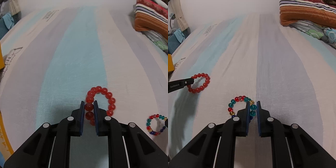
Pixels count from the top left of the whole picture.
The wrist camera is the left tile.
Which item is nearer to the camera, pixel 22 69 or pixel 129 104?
pixel 129 104

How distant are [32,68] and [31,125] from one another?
0.145 metres

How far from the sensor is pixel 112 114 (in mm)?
134

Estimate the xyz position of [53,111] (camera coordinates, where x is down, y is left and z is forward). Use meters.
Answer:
(0.051, 0.058, 0.135)

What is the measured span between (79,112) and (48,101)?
84 millimetres

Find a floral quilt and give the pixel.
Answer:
(166, 33)

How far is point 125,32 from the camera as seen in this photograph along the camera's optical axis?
36.0 centimetres

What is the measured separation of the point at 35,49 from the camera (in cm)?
22.5

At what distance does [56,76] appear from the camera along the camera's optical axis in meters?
0.174

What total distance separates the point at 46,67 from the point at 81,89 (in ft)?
0.356

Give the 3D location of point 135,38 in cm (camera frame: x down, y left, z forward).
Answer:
(-27.5, -30.0, 34.0)

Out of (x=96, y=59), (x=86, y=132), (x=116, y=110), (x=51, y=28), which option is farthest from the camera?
(x=51, y=28)

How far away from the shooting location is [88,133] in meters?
0.118

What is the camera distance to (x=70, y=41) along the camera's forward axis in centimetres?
25.0

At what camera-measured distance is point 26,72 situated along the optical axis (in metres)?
0.176

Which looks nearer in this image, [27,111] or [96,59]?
[27,111]

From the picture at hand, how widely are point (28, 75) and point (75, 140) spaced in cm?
18.5

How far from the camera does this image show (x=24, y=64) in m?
0.191

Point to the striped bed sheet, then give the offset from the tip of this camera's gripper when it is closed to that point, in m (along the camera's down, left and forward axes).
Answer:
(76, 58), offset (-0.106, 0.028, 0.077)
